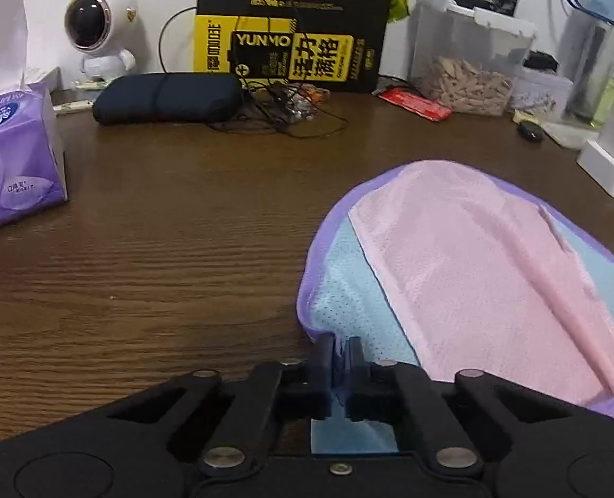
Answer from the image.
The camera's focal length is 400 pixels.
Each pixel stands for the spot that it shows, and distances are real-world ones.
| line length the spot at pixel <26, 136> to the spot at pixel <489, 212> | 31 cm |
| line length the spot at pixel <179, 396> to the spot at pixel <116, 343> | 10 cm |
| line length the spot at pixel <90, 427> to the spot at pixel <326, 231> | 18 cm |
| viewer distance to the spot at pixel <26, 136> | 19 cm |
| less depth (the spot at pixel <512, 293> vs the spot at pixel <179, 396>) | the spot at pixel <179, 396> |
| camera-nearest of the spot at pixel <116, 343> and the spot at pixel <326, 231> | the spot at pixel <116, 343> |
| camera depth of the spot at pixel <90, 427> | 6 cm |
